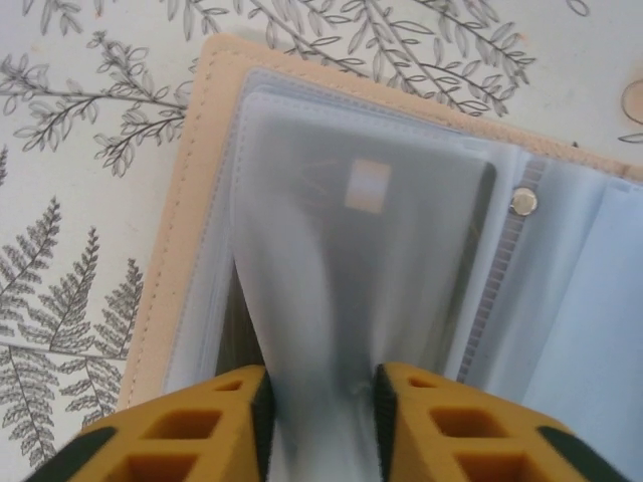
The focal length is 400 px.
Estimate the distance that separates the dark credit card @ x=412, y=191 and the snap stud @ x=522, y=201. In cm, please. Approx. 2.6 cm
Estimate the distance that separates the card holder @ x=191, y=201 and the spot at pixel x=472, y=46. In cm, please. Approx. 7.9 cm
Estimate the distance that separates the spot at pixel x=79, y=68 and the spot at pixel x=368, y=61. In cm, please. Approx. 7.3 cm
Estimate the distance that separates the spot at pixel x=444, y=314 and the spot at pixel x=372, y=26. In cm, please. Approx. 7.2 cm
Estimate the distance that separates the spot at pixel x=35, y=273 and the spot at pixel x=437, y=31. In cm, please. Approx. 12.0 cm
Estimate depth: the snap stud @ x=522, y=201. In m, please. Approx. 0.092 m
